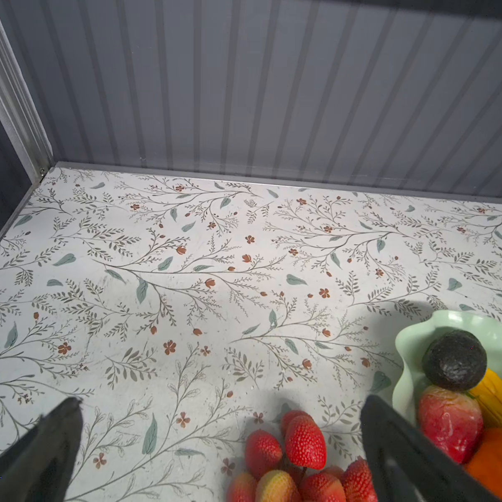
Prompt: If this image were projected onto a thin translucent screen, which side of the avocado would the red strawberry seen at 263,448 seem to be on, right or left, to someone standing beside the projector?
[A] right
[B] left
Response: [B] left

Prompt: If this image were projected onto a thin translucent screen, which side of the red strawberry seen at 263,448 would the avocado seem to be on, right or left, to someone standing behind the screen?
[A] right
[B] left
Response: [B] left

